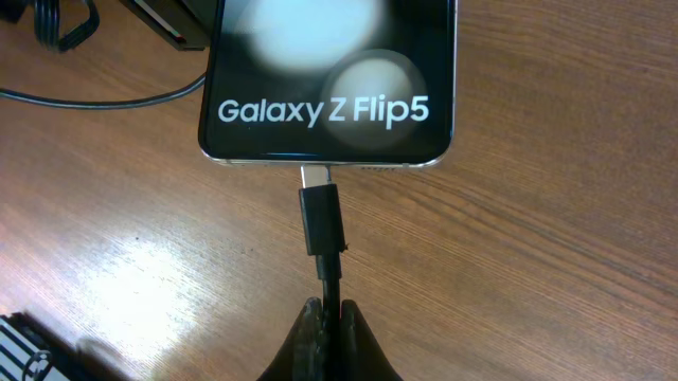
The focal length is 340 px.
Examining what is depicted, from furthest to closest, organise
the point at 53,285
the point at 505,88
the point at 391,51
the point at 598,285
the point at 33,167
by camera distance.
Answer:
the point at 33,167, the point at 53,285, the point at 505,88, the point at 598,285, the point at 391,51

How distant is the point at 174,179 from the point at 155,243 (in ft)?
0.258

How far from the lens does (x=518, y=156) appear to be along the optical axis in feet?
0.988

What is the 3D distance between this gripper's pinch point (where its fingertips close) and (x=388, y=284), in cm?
23.5

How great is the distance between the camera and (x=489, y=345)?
0.945 feet

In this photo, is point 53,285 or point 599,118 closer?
point 599,118

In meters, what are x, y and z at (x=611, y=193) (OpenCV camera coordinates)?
(0.225, 0.003, 0.277)

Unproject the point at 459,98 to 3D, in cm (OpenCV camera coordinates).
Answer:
(11.6, -8.6, 32.3)

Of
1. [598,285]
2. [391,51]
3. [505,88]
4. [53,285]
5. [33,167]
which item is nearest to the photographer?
[391,51]

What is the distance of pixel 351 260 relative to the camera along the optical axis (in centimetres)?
33.2

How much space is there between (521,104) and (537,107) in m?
0.013

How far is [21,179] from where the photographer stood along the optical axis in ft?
1.582

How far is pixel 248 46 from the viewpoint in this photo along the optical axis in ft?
0.326

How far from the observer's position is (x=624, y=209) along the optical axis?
0.897ft

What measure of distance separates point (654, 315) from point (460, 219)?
155 millimetres

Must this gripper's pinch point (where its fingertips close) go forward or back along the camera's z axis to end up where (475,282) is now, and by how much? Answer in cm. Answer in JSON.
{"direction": "forward", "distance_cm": 20.3}

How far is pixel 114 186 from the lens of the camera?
43.1cm

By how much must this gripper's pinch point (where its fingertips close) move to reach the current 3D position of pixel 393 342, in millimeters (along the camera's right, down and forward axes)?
(52, 103, 216)

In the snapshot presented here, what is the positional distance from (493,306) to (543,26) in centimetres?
25.4

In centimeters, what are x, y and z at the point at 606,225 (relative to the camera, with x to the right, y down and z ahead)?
(21.9, 2.9, 27.5)

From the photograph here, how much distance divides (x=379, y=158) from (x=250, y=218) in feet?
0.994

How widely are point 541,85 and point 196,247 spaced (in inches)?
15.07

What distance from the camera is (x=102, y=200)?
434mm

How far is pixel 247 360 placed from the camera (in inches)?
13.75

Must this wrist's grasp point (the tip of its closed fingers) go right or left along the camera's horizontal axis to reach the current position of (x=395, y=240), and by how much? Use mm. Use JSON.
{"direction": "right", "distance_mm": 56}

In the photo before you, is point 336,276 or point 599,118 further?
point 599,118

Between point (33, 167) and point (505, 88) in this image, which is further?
point (33, 167)
